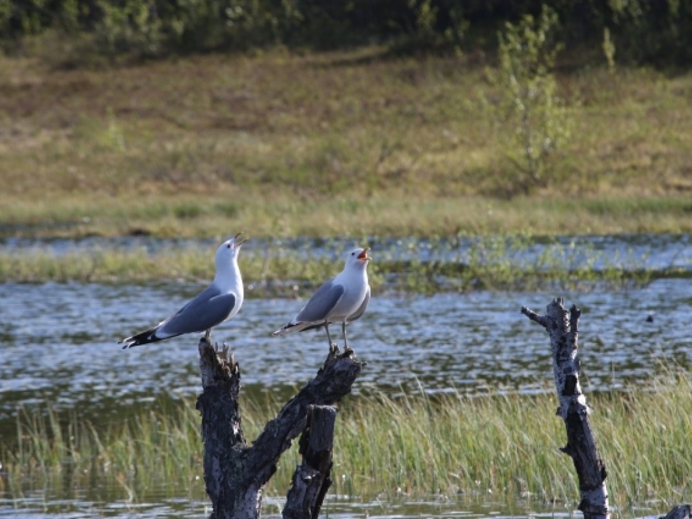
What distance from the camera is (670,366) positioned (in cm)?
2710

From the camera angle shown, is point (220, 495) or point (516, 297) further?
point (516, 297)

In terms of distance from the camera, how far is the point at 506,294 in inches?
2278

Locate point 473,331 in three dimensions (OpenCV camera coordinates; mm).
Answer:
(2386, 1351, 48338)

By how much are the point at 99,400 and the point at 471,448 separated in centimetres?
1463

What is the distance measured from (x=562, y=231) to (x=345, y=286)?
6075cm

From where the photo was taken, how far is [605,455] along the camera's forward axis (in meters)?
22.2

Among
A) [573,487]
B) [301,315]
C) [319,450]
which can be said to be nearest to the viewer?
[319,450]

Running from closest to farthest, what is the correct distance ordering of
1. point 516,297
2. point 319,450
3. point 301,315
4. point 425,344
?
point 319,450
point 301,315
point 425,344
point 516,297

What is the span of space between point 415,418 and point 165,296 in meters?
36.2

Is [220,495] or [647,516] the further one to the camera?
[647,516]

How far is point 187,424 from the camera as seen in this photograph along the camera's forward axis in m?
29.6

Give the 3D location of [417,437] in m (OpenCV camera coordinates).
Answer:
(0.68, 1.69, 24.53)

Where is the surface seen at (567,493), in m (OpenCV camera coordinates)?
(1.89, 2.00, 22.04)

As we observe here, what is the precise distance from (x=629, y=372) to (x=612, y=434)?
15.6 meters

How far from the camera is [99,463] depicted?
28.6 metres

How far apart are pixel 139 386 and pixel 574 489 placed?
63.2 feet

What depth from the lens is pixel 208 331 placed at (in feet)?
54.6

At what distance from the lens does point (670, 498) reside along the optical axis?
2107cm

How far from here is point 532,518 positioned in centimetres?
2103

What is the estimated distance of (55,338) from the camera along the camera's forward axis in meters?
50.5

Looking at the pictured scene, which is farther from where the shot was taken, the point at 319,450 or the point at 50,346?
the point at 50,346

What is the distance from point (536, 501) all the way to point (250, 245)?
2253 inches
